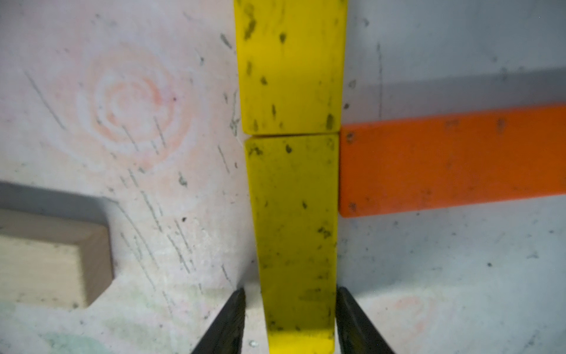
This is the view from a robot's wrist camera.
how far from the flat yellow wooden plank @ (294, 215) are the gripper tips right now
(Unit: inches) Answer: 1.9 inches
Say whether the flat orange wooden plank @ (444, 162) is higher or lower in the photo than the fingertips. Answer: Higher
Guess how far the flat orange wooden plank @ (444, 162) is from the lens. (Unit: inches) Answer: 2.5 inches
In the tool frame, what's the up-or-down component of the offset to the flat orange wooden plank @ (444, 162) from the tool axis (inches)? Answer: Up: 2.6 inches
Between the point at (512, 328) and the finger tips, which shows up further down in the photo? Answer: The point at (512, 328)
